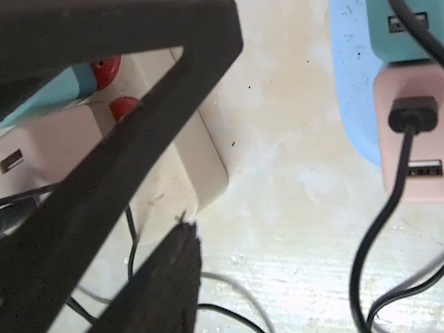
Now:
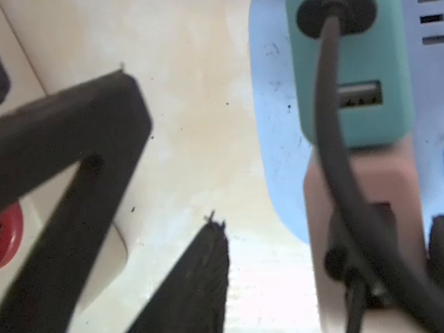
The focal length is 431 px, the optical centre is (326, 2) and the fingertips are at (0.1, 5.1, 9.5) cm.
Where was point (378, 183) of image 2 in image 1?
[424, 82]
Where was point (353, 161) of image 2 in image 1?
[406, 71]
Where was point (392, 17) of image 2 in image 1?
out of view
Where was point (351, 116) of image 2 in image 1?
[405, 37]
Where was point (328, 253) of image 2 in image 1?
[390, 113]
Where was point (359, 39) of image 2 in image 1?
out of view
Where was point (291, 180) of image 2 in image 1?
[360, 109]
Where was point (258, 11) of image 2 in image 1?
out of view
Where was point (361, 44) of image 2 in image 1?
out of view
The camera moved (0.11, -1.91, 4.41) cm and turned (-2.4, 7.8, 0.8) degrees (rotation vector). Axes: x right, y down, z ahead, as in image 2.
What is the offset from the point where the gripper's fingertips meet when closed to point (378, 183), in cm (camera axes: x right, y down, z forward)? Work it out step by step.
In image 1: (424, 82)
Lens distortion: small
With the camera's turn undone = (424, 82) rotated by (2.4, -7.8, -0.8) degrees = (364, 61)
Disparity in y = 61 - 183 = -122 px
Pixels from centre = 61 - 2 = 59 px
Depth = (focal length * move down - pixels from centre * move ahead) / disparity = (431 * (-1.91) - 59 * 4.41) / (-122) = (-823.21 - 260.19) / (-122) = -1083.4 / (-122) = 8.9 cm
Right of the camera ~ 1.1 cm
Down from the camera ~ 3.5 cm
From the fingertips = (right, down, depth) - fingertips = (1.1, 3.5, 8.9) - (0.1, 5.1, 9.5) = (1.0, -1.6, -0.6) cm
Between the fingers? maybe
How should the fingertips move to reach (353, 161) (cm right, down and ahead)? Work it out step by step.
In image 1: (406, 71)
Lens distortion: small
With the camera's turn undone = (406, 71) rotated by (2.4, -7.8, -0.8) degrees = (347, 51)
Disparity in y = 51 - 161 = -110 px
Pixels from centre = 51 - 2 = 49 px
Depth = (focal length * move down - pixels from centre * move ahead) / disparity = (431 * (-1.91) - 49 * 4.41) / (-110) = (-823.21 - 216.09) / (-110) = -1039.3 / (-110) = 9.4 cm
Right of the camera ~ 0.6 cm
Down from the camera ~ 3.3 cm
From the fingertips = (right, down, depth) - fingertips = (0.6, 3.3, 9.4) - (0.1, 5.1, 9.5) = (0.5, -1.8, -0.1) cm
Between the fingers? maybe
